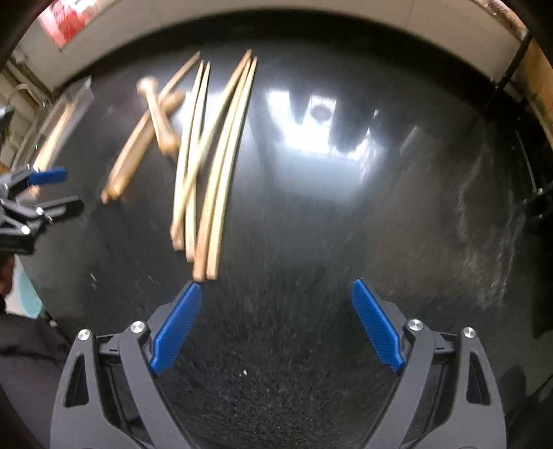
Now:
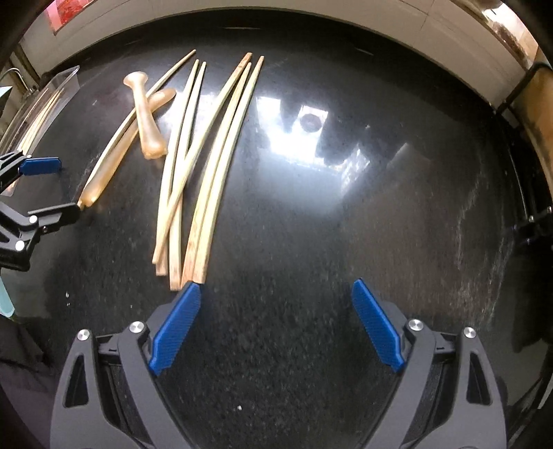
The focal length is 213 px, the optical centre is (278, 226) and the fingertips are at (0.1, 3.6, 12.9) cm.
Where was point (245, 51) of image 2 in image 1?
[246, 49]
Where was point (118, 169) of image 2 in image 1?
[138, 165]
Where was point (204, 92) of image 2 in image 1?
[211, 90]
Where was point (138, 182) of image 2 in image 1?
[156, 174]
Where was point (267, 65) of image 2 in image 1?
[271, 61]
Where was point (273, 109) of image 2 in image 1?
[283, 102]
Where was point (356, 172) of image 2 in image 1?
[368, 158]
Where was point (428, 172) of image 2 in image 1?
[437, 153]
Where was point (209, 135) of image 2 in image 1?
[216, 129]
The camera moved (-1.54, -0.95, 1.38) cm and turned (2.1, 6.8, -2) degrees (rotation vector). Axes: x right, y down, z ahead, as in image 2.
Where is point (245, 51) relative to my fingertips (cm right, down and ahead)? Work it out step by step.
Same point in image 1: (246, 49)
Lens distortion: too large to triangulate
Depth by eye ≈ 19.3 cm
Right of the camera ≈ -4.0 cm
Down from the camera ≈ -21.6 cm
Offset = (right, down, depth) - fingertips = (-4.0, -21.6, 19.3) - (0.1, 3.6, 12.9) = (-4.1, -25.2, 6.4) cm
Between the fingers? no
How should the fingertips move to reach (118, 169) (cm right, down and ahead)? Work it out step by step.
Same point in image 1: (138, 165)
Lens distortion: too large to triangulate
Depth by eye ≈ 13.7 cm
Right of the camera ≈ -13.5 cm
Down from the camera ≈ -4.8 cm
Offset = (right, down, depth) - fingertips = (-13.5, -4.8, 13.7) - (0.1, 3.6, 12.9) = (-13.6, -8.4, 0.8) cm
Between the fingers? no
